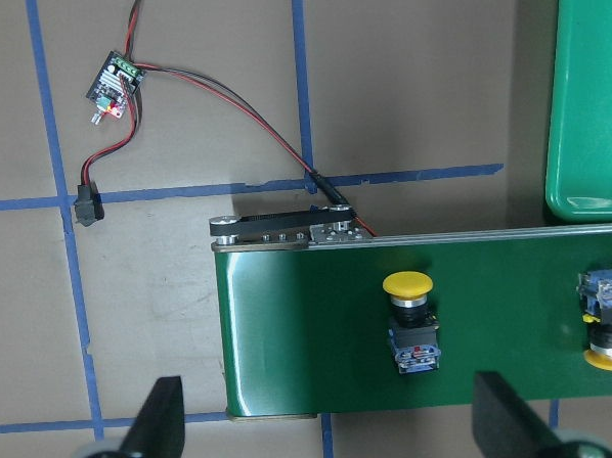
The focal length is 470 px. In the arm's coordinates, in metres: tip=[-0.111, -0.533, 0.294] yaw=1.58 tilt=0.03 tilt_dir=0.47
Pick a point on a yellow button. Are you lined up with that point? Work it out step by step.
Yellow button: pixel (405, 284)
Going straight down, the gripper lands at: (300, 244)
Offset right in the image ≈ 0.085 m
Offset up in the image ≈ -0.033 m
Image right, in the arm's axes = (cos(yaw), sin(yaw)) = (cos(1.58), sin(1.58)) = (-0.009, 1.000)
Image up, in the arm's axes = (-sin(yaw), cos(yaw)) = (-1.000, -0.009)
Move = offset right · image right + offset up · image up = 0.085 · (-0.009, 1.000) + (-0.033) · (-1.000, -0.009) = (0.032, 0.085) m
Target = tip + move = (-0.111, -0.533) + (0.032, 0.085) = (-0.079, -0.448) m
Length of the move = √(0.032² + 0.085²) = 0.091 m
Lined up (within 0.02 m)? 0.091 ≥ 0.02, so no
